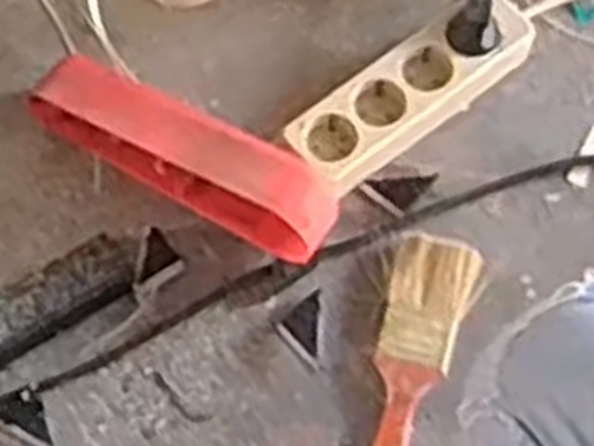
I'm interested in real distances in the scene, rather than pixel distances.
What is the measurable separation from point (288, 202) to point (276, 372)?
0.384 ft

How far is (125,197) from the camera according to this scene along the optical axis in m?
0.885

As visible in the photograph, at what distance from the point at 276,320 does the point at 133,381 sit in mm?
105

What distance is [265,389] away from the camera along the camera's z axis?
2.709 ft

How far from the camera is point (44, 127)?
2.955 feet

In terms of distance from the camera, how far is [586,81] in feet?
3.019

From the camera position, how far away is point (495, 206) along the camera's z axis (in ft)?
2.912

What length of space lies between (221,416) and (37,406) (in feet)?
0.402

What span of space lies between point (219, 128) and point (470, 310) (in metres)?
0.212

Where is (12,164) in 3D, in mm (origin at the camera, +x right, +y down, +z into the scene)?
(-208, -43, 899)

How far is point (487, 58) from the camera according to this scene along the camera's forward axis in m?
0.892

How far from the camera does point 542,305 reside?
0.657m

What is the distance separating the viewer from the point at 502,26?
898 millimetres

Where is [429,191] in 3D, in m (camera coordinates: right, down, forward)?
(0.093, -0.022, 0.879)

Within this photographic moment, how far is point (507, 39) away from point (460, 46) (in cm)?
3.5

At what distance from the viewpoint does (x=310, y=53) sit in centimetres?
93.9

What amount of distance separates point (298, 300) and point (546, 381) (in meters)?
0.250

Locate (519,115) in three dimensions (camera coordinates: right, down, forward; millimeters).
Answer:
(159, -77, 907)
